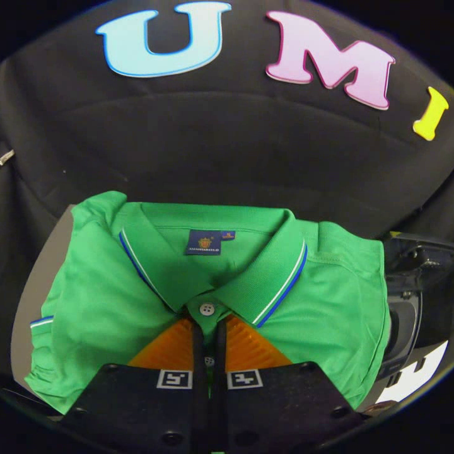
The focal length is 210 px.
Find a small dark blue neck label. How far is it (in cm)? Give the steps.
Pixel: (203, 238)
Opposite edges: (187, 242), (220, 243)
Apparent span = √((220 − 187)² + (243 − 242)²) = 33 px
Physical span ≈ 2.9 cm
Depth = focal length × physical span ÷ apparent span = 210 × 2.9 ÷ 33 = 18.5 cm
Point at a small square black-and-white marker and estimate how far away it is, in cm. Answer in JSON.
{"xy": [243, 379], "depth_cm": 6.2}
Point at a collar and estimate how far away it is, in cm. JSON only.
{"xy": [142, 240], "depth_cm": 16.9}
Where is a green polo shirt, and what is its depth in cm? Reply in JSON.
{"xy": [326, 308], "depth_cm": 14.0}
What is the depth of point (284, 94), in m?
0.370
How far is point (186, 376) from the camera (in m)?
0.064
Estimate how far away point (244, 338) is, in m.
0.105
